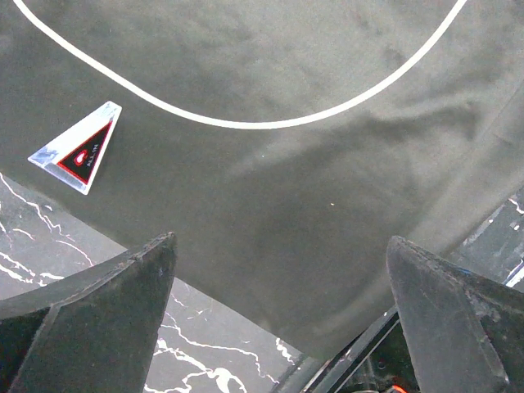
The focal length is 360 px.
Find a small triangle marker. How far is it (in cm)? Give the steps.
Location: (69, 157)
Edges: (56, 178), (98, 108)
Size in pixels = √((98 − 56)² + (178 − 108)²) = 82 px
Actual size ≈ 5.3 cm
Distance from the camera = focal length × actual size ÷ size in pixels = 360 × 5.3 ÷ 82 = 23.3 cm
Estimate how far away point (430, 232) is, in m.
0.260
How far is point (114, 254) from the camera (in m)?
0.275
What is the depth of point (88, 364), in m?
0.084
